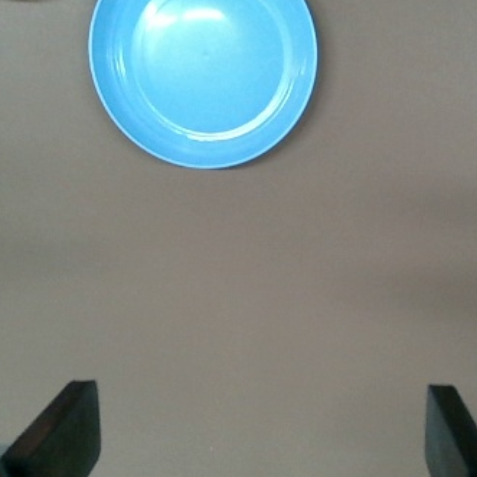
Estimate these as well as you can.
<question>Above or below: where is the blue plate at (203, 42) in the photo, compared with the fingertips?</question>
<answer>Above</answer>
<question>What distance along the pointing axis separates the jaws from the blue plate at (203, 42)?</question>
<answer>Roughly 352 millimetres</answer>
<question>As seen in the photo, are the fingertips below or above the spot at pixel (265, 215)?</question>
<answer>Below</answer>
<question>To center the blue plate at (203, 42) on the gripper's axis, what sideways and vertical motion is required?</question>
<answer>76 millimetres to the left, then 156 millimetres up</answer>
